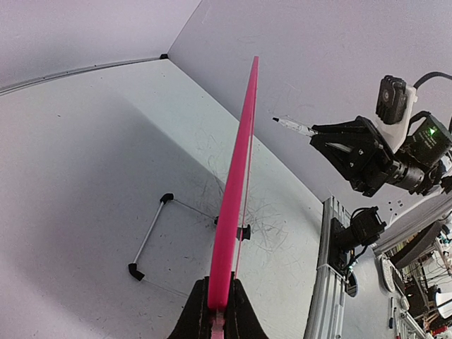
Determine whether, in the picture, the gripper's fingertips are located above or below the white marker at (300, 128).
The gripper's fingertips appear below the white marker at (300, 128) in the picture.

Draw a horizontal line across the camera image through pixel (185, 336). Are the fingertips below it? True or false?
False.

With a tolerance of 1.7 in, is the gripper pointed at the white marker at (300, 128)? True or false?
False

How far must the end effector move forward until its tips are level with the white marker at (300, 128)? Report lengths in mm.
198 mm ahead.

